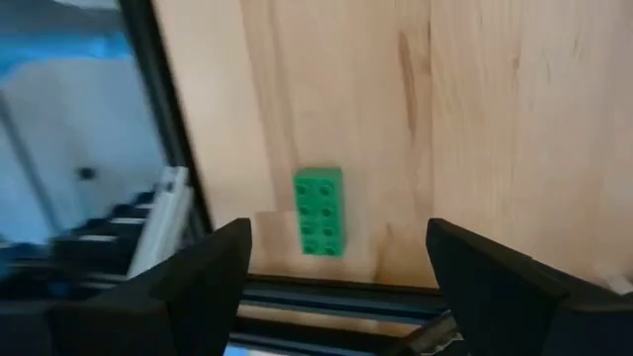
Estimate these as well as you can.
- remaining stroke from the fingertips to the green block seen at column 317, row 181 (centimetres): 10
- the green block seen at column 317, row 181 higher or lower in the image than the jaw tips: higher
